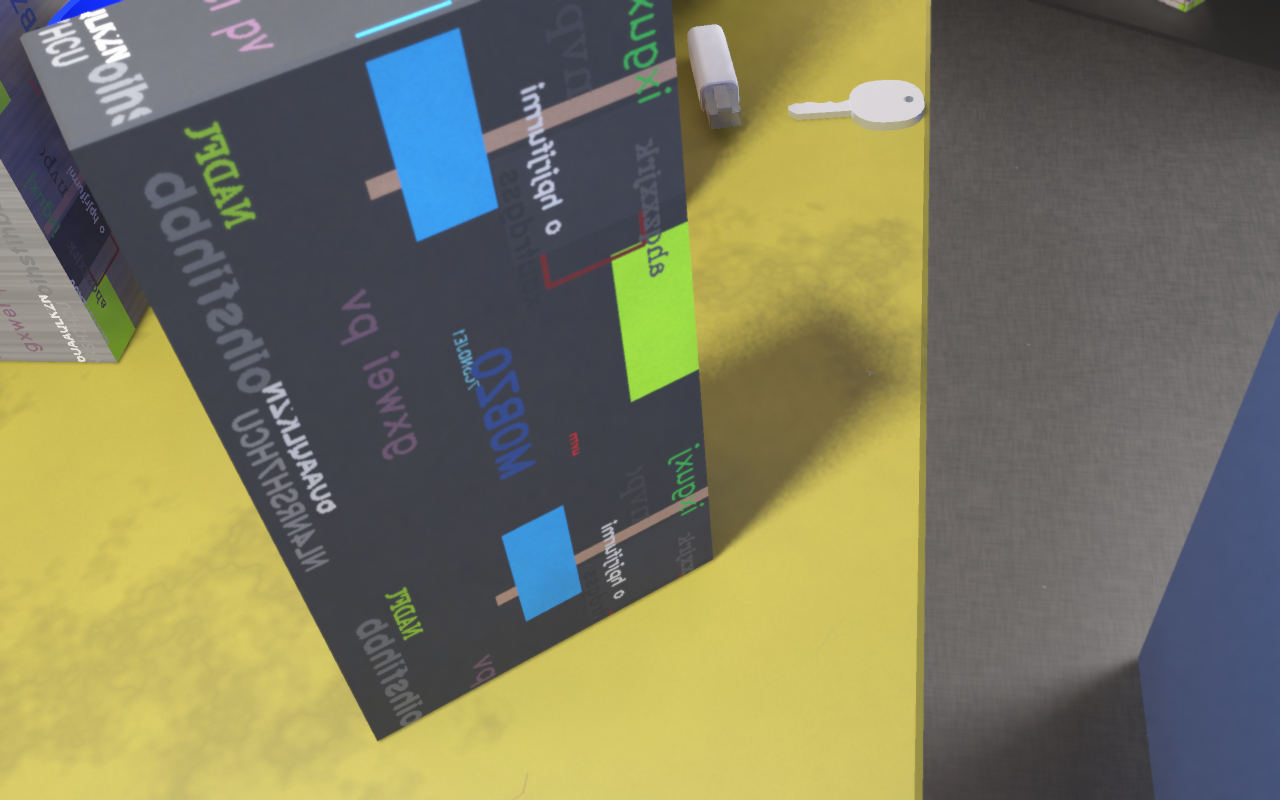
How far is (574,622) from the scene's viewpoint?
313 millimetres

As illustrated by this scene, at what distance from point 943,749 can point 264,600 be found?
86.1cm

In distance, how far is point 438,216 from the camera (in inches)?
8.31

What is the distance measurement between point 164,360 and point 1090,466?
106.5 centimetres

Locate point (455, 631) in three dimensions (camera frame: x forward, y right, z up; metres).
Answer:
(0.289, -0.044, -0.055)

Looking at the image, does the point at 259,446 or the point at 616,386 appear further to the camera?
the point at 616,386

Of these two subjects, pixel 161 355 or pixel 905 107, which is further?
pixel 905 107

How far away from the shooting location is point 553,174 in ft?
0.716

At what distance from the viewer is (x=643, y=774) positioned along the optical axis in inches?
11.40

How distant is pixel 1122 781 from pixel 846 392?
32.37 inches

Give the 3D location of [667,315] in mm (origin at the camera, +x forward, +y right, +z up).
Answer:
(258, 6, 18)

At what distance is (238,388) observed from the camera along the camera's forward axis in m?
0.212

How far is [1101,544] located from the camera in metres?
1.198

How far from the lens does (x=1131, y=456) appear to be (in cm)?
126.8

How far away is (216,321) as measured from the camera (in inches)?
7.92

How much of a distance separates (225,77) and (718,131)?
30.0 cm

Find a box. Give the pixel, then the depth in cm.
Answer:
(417, 301), 22.0 cm

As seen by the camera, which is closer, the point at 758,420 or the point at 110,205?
the point at 110,205
